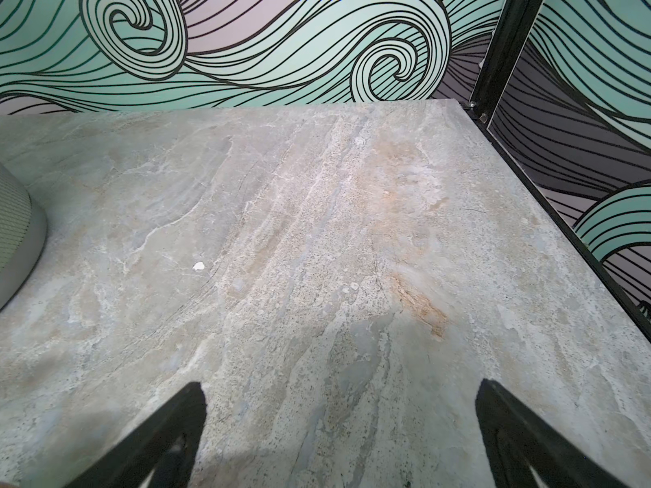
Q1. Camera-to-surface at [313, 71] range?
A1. The depth is 39.1 centimeters.

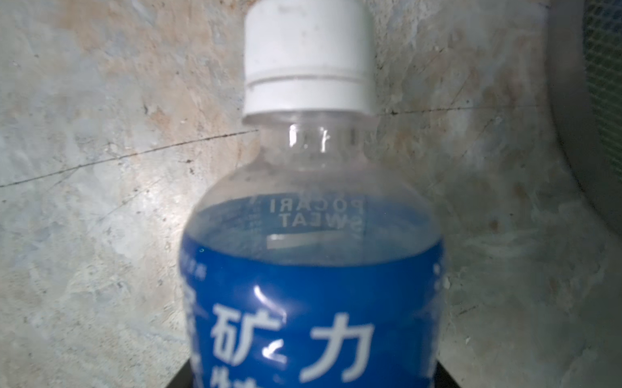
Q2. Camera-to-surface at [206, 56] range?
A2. The depth is 11.2 centimeters.

